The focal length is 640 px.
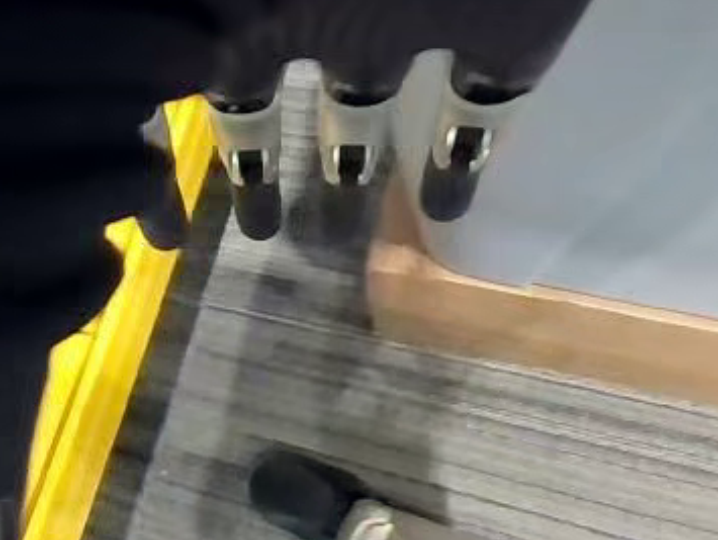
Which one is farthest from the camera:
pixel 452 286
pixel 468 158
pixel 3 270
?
pixel 452 286

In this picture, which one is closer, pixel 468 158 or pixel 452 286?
pixel 468 158

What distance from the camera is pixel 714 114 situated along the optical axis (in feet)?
0.647

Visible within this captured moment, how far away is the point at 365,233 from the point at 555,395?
226 millimetres

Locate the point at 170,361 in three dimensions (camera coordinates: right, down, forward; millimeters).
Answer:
(-190, 93, 615)

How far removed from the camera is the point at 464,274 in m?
0.453

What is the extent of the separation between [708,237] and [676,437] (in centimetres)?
36.4

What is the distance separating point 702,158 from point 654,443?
0.428 meters

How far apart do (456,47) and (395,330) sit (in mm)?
503

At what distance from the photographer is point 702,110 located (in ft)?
0.649

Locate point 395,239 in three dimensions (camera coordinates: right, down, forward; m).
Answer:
(0.025, -0.021, 0.470)

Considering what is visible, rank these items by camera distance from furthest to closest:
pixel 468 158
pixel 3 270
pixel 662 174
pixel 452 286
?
pixel 452 286, pixel 662 174, pixel 468 158, pixel 3 270

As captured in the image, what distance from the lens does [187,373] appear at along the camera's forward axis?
2.001ft

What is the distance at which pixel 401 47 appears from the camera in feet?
0.313

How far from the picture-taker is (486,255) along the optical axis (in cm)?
39.8

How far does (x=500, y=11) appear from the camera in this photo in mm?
91

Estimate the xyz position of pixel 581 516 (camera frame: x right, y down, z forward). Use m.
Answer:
(0.186, 0.212, 0.572)

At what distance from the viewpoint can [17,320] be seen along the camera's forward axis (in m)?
0.057

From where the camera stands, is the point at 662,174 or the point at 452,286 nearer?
the point at 662,174

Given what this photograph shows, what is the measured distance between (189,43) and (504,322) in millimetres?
474

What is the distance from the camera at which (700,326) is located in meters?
0.423

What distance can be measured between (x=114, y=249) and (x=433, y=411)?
1.806 ft

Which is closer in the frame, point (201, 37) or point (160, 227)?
point (201, 37)
